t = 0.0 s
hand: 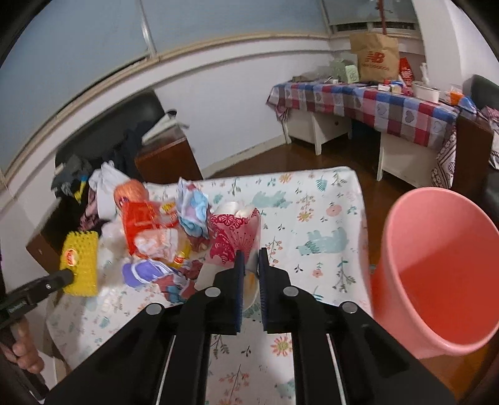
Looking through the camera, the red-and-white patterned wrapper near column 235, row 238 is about 0.137 metres away.
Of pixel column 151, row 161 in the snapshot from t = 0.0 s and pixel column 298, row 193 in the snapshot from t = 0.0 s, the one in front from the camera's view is pixel column 298, row 193 in the snapshot from t = 0.0 s.
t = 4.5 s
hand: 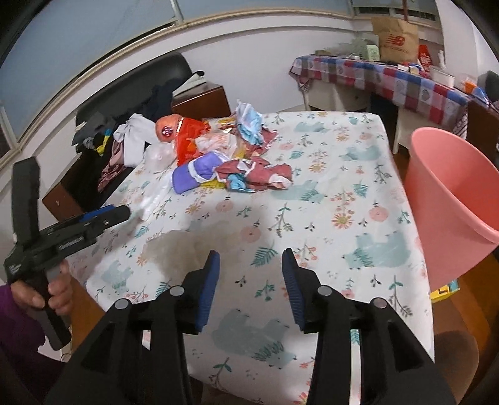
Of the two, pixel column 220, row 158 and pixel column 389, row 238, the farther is pixel column 220, row 158.
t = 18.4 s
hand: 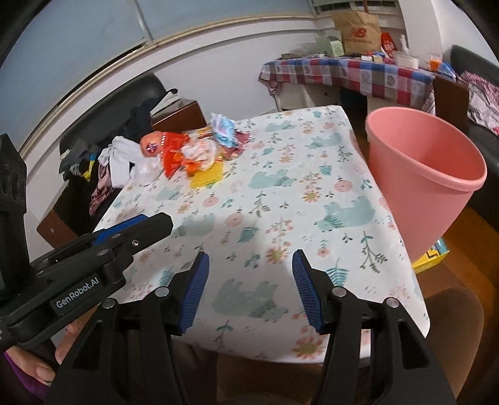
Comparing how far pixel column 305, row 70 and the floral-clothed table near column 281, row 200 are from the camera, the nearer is the floral-clothed table near column 281, row 200.
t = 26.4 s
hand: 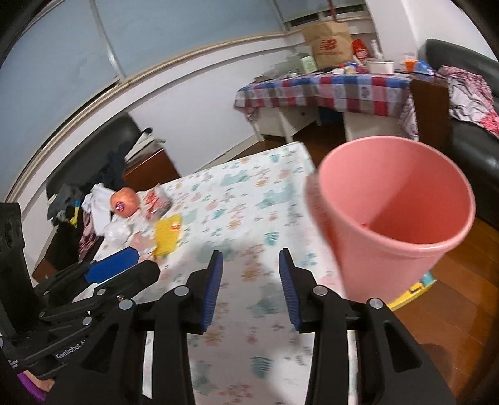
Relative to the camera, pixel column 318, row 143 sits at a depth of 1.314 metres.
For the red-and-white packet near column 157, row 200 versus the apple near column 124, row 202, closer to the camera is the red-and-white packet.
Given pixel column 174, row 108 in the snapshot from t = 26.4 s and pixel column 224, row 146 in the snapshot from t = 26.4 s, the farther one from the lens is pixel column 224, row 146 in the snapshot from t = 26.4 s.
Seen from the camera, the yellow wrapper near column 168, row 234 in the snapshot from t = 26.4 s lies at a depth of 0.297 metres.
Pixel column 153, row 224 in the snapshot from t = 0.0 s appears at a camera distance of 0.283 metres.
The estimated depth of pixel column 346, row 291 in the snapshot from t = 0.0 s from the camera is 0.159 metres.
